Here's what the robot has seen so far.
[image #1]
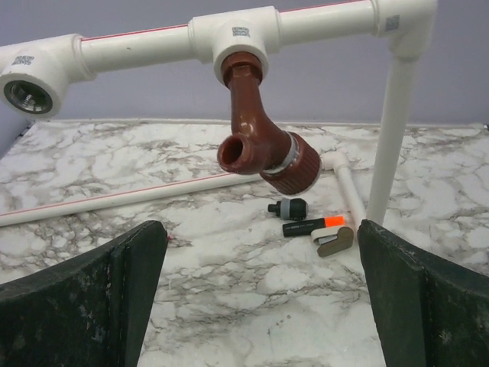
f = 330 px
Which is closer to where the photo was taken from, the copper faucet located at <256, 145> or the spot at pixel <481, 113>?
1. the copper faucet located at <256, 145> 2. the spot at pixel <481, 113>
1.
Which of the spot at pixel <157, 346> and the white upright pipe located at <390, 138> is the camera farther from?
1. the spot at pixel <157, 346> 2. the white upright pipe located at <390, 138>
1.
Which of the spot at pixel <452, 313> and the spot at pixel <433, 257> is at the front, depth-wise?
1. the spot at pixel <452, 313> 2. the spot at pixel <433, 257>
1.
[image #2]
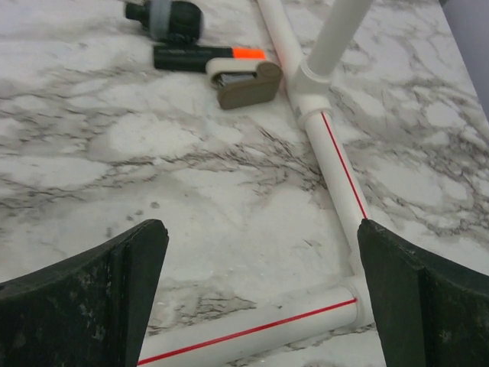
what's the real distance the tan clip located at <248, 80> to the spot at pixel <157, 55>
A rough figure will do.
3 inches.
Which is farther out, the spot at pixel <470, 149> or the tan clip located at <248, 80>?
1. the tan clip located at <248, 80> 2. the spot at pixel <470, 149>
2.
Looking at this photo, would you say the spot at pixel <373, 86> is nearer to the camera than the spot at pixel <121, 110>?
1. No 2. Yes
1.
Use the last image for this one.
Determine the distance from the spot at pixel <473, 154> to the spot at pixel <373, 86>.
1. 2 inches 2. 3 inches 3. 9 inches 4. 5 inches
4.
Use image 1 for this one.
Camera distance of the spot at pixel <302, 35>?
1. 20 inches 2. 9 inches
2.
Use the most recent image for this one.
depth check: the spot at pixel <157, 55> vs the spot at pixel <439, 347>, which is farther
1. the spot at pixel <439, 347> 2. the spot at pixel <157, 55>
2.
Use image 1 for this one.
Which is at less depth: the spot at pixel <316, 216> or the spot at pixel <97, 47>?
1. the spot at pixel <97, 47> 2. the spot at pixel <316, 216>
1.
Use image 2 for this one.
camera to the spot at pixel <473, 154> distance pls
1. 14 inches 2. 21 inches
1.
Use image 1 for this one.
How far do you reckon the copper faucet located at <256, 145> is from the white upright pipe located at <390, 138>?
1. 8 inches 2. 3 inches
1.
